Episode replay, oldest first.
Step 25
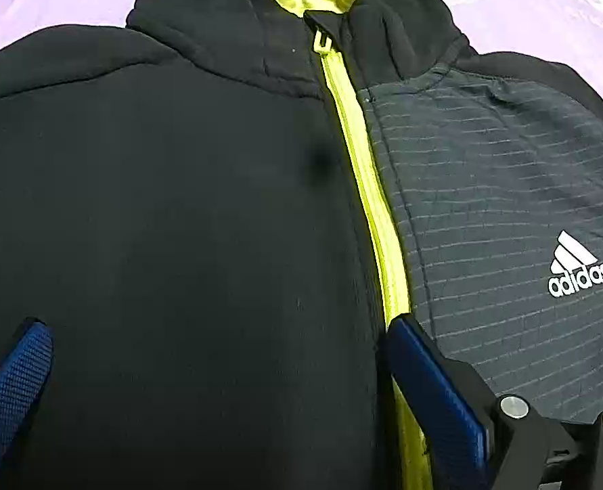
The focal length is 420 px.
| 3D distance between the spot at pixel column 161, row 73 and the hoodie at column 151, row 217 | 3 inches |
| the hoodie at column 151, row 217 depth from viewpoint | 5 inches |
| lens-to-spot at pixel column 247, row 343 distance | 5 inches |
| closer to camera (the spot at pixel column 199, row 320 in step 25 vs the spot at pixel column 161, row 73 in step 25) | the spot at pixel column 199, row 320 in step 25 |
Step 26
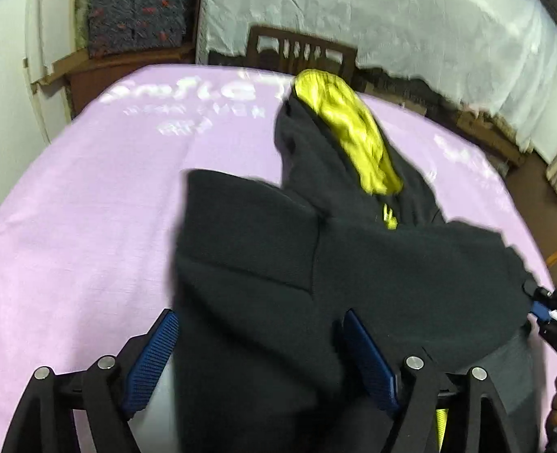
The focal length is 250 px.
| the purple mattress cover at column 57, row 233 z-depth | 5 inches |
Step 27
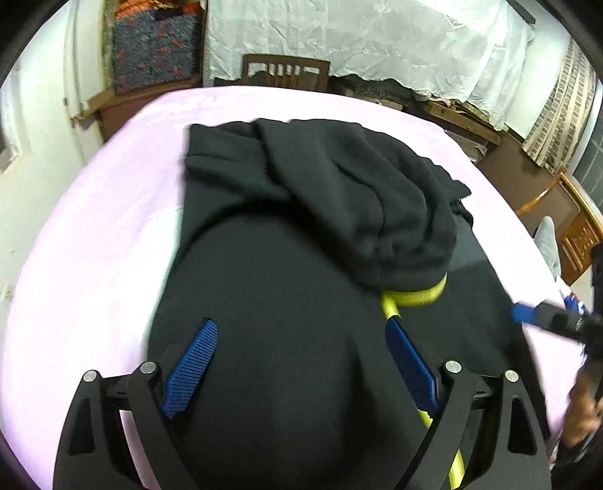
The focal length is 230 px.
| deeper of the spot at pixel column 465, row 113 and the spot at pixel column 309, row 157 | the spot at pixel column 465, row 113 |
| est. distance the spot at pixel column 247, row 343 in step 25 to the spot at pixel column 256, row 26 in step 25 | 6 inches |
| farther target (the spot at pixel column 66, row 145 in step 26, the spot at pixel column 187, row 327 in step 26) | the spot at pixel column 66, row 145 in step 26 |
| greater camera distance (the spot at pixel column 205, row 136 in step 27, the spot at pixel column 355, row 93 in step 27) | the spot at pixel column 355, row 93 in step 27 |
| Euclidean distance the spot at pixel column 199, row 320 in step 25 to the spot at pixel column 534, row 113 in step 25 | 7 inches |
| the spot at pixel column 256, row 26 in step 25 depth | 7 inches |
